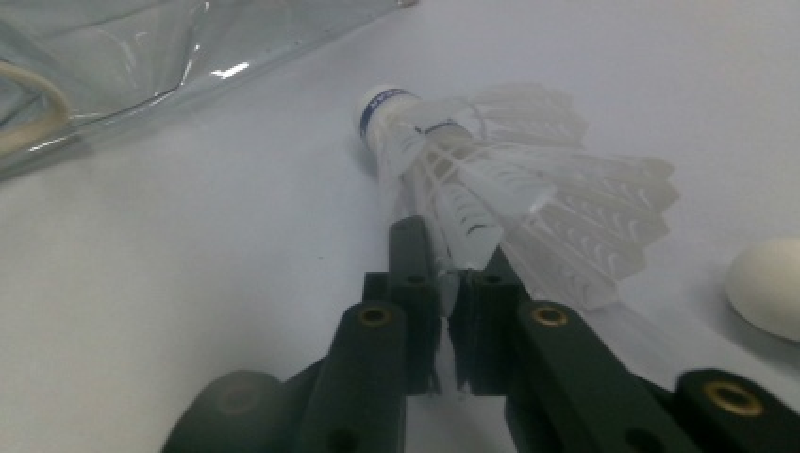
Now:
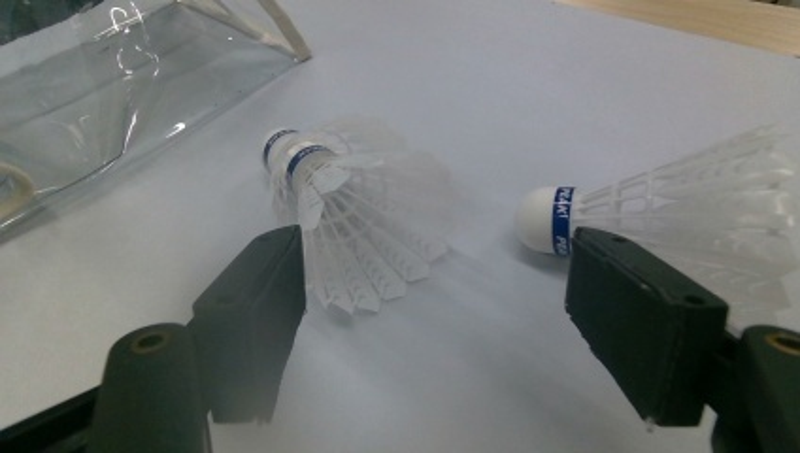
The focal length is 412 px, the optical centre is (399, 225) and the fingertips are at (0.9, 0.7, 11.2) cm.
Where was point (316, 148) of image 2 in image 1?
[444, 122]
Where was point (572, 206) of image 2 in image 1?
out of view
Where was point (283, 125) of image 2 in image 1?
[388, 81]
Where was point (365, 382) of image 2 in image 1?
out of view
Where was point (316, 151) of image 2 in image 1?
[443, 127]
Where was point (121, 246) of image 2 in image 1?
[164, 204]
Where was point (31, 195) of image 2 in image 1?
[65, 119]
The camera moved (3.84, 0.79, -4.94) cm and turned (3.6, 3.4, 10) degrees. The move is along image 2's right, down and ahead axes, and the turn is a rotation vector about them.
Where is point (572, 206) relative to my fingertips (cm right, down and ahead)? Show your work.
Match in image 1: out of view, so can't triangulate
Depth by eye ≈ 14.5 cm
Right of the camera = (x - centre x) * depth / focal length = (572 - 399) * 14.5 / 412 = 6.1 cm
Down from the camera = (y - centre y) * depth / focal length = (206 - 225) * 14.5 / 412 = -0.7 cm
From the fingertips = (right, down, depth) - fingertips = (6.1, -0.7, 14.5) - (0.9, 0.7, 11.2) = (5.2, -1.4, 3.3) cm
Between the fingers? no
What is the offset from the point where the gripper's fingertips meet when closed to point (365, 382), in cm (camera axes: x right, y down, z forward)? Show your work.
Match in image 1: out of view, so can't triangulate
Depth by eye ≈ 14.3 cm
Right of the camera = (x - centre x) * depth / focal length = (365 - 399) * 14.3 / 412 = -1.2 cm
Down from the camera = (y - centre y) * depth / focal length = (382 - 225) * 14.3 / 412 = 5.4 cm
From the fingertips = (right, down, depth) - fingertips = (-1.2, 5.4, 14.3) - (0.9, 0.7, 11.2) = (-2.1, 4.7, 3.1) cm
Between the fingers? no
